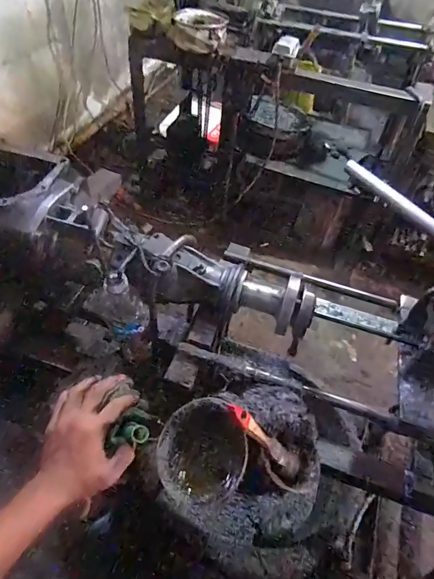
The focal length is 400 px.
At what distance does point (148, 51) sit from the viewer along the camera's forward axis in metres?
1.378

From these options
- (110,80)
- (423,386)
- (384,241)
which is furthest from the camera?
(110,80)

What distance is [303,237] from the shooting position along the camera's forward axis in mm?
1688

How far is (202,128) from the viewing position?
1.778 meters

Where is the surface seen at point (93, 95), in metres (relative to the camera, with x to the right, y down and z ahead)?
(-0.646, -1.011, 2.092)

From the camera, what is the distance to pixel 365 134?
164.2 centimetres

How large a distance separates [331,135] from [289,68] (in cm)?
50.0

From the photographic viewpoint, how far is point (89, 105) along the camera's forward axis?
6.871 feet

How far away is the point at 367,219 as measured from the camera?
154.7cm

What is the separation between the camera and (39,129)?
1847 mm

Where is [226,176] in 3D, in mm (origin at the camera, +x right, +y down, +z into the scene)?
(40, -459, 1620)

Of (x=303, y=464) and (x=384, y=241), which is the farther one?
(x=384, y=241)

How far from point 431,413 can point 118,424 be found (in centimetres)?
40.6

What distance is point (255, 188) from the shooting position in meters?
1.618

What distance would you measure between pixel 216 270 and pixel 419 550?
447 millimetres

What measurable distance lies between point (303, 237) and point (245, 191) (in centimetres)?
31.6

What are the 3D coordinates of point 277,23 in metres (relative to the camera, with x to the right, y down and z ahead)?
(0.200, -0.879, 1.324)

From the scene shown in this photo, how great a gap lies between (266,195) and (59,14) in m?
1.206

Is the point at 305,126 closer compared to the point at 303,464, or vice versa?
the point at 303,464

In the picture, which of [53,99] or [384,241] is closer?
[384,241]

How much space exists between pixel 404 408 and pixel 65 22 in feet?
6.727

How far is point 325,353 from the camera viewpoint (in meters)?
1.474

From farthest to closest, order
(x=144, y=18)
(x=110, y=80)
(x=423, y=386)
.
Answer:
(x=110, y=80) > (x=144, y=18) > (x=423, y=386)
